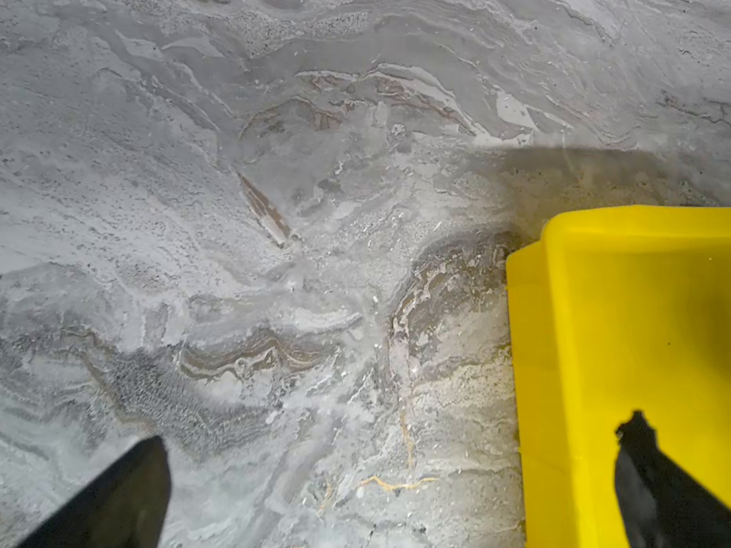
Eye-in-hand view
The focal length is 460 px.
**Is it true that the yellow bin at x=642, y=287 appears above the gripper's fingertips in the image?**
Yes.

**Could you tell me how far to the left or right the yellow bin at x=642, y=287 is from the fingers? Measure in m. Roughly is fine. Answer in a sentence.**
To line the gripper up with the yellow bin at x=642, y=287, it needs to move 0.17 metres right.

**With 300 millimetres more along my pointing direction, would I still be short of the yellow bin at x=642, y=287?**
no

